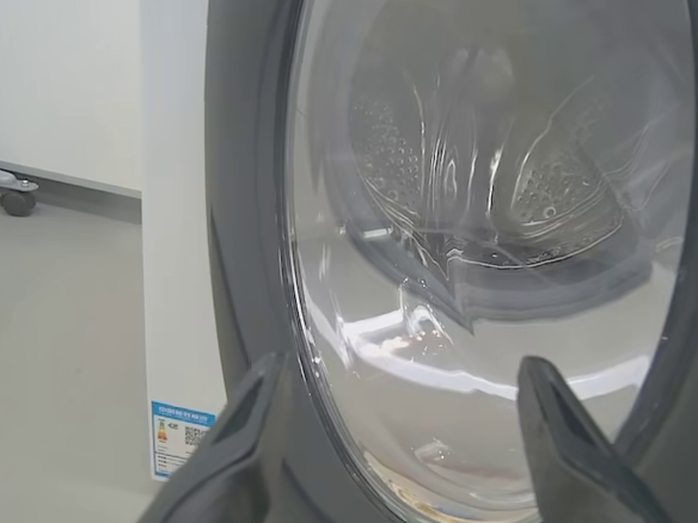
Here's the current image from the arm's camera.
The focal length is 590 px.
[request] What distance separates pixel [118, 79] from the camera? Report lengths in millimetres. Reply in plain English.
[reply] Somewhere near 1083 millimetres.
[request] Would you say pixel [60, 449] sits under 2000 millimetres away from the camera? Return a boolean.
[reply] True
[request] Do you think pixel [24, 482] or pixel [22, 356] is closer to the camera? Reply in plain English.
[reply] Pretty sure it's pixel [24, 482].
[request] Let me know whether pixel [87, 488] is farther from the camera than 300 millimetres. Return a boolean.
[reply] True
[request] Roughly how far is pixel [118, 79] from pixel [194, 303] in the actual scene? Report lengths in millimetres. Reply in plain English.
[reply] Approximately 723 millimetres.
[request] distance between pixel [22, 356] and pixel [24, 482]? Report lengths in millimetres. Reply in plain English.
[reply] approx 232 millimetres
